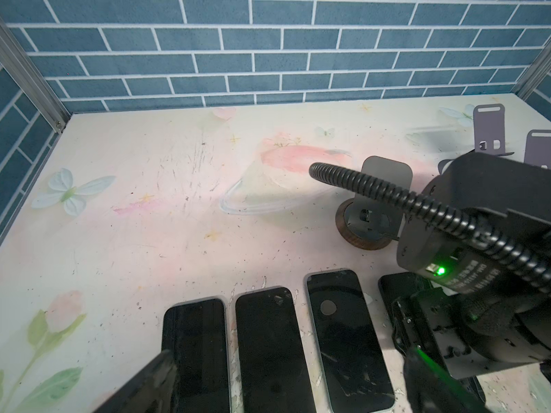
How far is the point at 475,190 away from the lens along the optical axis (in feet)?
0.33

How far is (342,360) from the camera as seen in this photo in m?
0.25

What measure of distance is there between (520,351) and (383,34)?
608mm

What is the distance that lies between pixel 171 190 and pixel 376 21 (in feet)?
1.74

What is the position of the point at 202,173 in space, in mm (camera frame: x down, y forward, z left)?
(-54, 435, 132)

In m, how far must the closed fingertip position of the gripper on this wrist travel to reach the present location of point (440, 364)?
0.14

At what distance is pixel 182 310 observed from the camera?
27.9 centimetres

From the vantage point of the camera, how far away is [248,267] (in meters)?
0.32

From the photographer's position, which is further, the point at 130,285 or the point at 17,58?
the point at 17,58

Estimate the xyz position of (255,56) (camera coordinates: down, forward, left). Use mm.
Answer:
(-303, 537, 42)

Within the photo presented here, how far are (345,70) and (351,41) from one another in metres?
0.06

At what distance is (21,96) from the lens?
50.1cm

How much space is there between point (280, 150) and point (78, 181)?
0.36 m

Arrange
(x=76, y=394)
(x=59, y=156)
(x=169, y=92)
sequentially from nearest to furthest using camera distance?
1. (x=76, y=394)
2. (x=59, y=156)
3. (x=169, y=92)

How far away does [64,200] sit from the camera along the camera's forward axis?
0.40m

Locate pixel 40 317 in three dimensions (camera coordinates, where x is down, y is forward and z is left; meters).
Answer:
(0.126, 0.286, 0.284)

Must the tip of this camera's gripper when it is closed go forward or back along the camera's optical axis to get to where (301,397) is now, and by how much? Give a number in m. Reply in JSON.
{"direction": "forward", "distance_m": 0.138}

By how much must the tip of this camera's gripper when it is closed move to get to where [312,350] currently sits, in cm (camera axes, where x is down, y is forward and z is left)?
(10.1, 17.1, -4.0)

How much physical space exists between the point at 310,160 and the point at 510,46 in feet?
2.01

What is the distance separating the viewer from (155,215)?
0.38m

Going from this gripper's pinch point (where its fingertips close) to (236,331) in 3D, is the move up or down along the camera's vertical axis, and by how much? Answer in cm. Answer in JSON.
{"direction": "down", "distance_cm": 8.3}

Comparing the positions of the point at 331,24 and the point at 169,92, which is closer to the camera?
the point at 331,24

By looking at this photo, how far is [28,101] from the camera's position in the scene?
514 mm

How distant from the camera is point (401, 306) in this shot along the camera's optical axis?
0.20m

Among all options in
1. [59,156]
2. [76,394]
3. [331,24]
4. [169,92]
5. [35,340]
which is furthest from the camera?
[169,92]

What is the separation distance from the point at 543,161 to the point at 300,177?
42.0 centimetres
